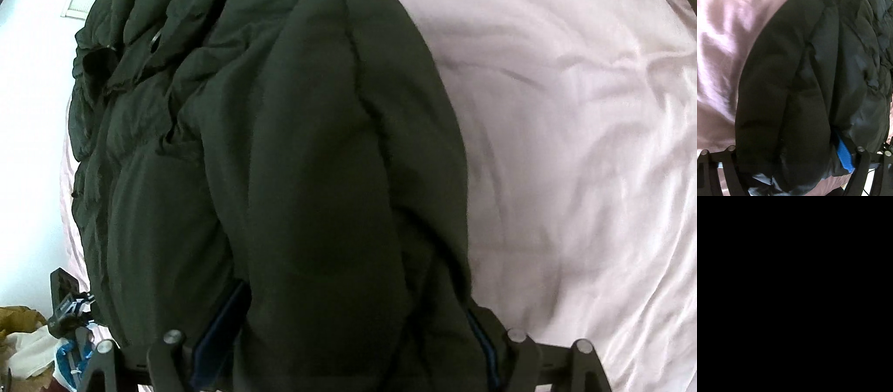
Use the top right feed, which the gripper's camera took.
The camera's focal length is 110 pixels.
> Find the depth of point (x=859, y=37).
Depth: 0.123 m.
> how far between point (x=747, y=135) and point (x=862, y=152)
Roughly 0.093 m in a straight line.
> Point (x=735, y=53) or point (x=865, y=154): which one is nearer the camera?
I'd say point (x=865, y=154).
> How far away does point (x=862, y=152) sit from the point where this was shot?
Close to 0.065 m.
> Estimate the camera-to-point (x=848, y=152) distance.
Point (x=848, y=152) sits about 0.069 m away.
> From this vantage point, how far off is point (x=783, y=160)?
Estimated at 0.070 m.
